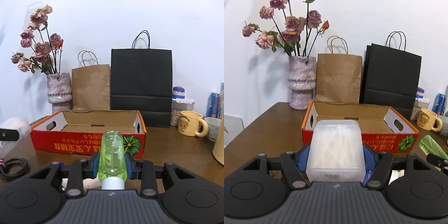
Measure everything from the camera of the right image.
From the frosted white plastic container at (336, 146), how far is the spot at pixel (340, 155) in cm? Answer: 1.1
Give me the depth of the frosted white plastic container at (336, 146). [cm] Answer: 11.9
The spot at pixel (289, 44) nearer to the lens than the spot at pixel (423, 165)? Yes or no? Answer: no
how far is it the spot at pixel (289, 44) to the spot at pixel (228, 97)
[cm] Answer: 64.3
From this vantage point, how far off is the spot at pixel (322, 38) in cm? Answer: 54.8
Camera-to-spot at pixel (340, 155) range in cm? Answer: 11.0
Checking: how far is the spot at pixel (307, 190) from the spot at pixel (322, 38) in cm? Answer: 63.6
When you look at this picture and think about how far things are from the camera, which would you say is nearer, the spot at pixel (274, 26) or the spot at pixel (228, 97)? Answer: spot at pixel (274, 26)
